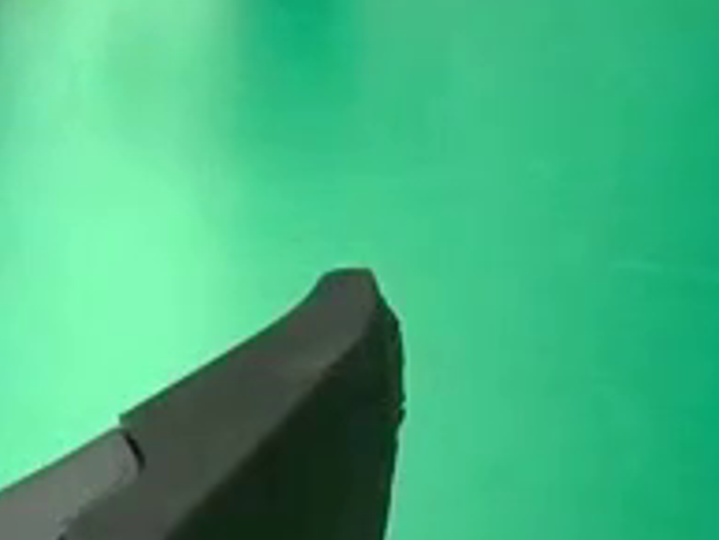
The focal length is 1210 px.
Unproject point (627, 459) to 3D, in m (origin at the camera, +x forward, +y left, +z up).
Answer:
(0.297, -0.066, -0.047)

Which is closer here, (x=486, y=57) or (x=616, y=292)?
(x=616, y=292)

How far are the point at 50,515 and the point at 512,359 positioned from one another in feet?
0.863

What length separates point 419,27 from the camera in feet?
1.516

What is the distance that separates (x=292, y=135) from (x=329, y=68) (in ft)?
0.149

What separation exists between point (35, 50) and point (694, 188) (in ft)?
0.775

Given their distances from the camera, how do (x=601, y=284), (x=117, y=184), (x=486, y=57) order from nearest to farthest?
(x=601, y=284) → (x=117, y=184) → (x=486, y=57)

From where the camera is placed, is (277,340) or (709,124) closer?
(277,340)

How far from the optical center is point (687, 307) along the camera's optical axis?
339 mm

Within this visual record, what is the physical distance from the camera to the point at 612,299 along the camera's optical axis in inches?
13.44

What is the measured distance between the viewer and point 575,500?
28.9 centimetres

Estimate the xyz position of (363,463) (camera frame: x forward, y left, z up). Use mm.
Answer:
(95, -1, -14)

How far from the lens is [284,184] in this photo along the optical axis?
386 mm

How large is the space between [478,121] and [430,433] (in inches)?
5.61

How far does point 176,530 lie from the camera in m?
0.067

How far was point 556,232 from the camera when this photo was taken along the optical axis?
366 mm

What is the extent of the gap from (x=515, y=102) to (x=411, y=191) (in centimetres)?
6.5

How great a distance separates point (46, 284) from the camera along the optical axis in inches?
13.88

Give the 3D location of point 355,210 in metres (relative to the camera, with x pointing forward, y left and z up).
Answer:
(0.375, 0.000, 0.019)

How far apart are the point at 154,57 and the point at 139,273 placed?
11.8 cm

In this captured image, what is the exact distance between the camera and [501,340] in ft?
1.086

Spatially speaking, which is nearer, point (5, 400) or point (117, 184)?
point (5, 400)

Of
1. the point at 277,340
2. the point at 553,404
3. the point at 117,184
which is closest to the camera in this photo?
the point at 277,340
